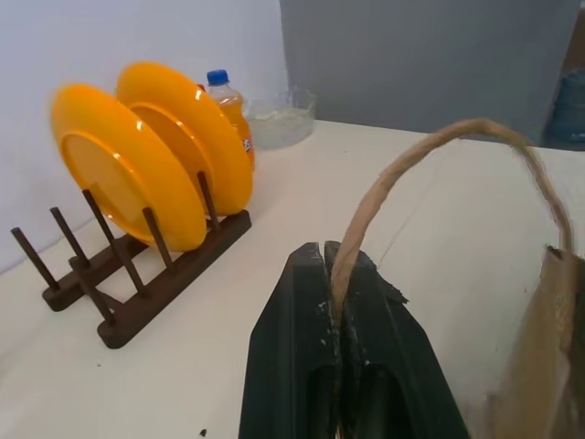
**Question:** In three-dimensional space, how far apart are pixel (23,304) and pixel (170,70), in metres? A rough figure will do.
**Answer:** 0.29m

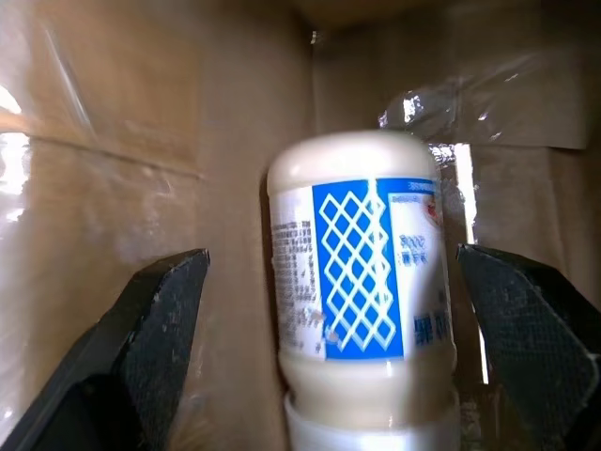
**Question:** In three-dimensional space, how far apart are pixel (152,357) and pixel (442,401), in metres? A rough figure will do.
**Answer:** 0.08m

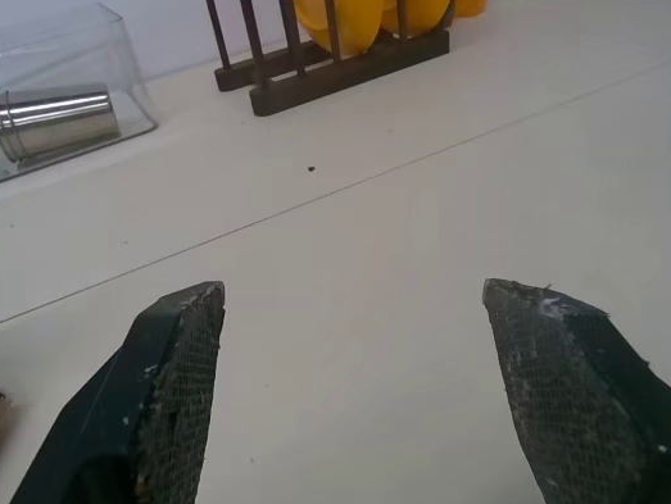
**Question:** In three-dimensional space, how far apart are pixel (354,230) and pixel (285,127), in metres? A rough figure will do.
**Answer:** 0.17m

